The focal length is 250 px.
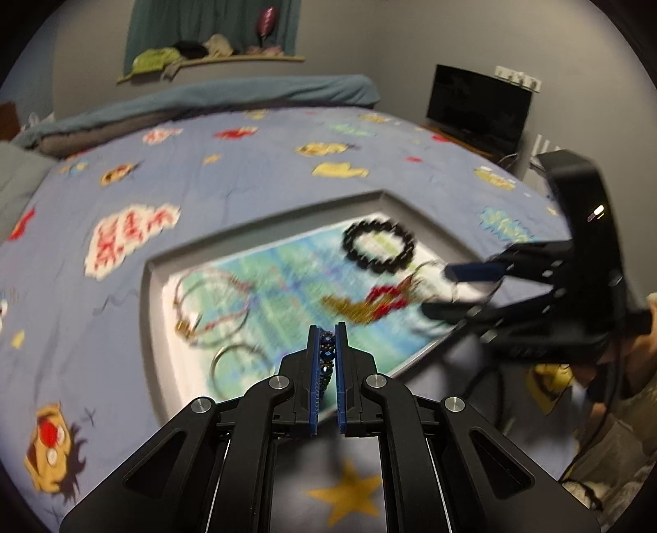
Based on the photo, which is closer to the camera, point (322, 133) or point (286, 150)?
point (286, 150)

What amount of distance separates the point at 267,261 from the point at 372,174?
0.285 m

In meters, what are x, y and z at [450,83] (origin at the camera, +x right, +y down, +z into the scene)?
(0.798, -1.225, 1.167)

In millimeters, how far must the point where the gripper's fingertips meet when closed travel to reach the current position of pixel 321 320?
75

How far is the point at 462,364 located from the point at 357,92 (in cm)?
127.6

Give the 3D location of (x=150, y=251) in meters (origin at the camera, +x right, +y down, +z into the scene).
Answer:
(-0.209, -0.023, 0.243)

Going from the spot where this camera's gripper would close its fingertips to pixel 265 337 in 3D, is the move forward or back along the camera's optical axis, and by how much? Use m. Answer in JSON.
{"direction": "forward", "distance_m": 0.058}

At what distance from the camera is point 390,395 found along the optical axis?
71 millimetres

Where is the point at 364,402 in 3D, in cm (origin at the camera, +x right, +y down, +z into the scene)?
(1.2, 4.2, 7.2)

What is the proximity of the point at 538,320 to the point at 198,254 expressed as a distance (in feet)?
0.929

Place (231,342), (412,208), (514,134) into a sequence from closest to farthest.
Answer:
(231,342), (412,208), (514,134)

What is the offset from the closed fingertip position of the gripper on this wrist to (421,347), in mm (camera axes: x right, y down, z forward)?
(75, 27, 57)

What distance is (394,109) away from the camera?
1.814 meters

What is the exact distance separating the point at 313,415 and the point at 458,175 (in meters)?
0.604

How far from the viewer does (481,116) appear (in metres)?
1.104

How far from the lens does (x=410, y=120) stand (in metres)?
1.706

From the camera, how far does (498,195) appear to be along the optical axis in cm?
45.7

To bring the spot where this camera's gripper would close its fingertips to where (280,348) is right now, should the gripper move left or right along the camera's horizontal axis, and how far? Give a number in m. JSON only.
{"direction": "left", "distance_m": 0.036}

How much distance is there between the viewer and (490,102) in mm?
1003

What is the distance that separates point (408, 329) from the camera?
0.663 ft

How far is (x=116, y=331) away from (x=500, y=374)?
34.4cm

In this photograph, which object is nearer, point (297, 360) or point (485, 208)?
point (297, 360)

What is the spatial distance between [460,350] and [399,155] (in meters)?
0.502

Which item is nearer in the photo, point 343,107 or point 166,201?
point 166,201

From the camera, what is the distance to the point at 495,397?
0.156 metres

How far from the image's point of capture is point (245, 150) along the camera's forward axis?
492mm

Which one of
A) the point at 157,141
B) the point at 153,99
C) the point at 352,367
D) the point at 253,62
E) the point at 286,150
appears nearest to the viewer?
the point at 352,367
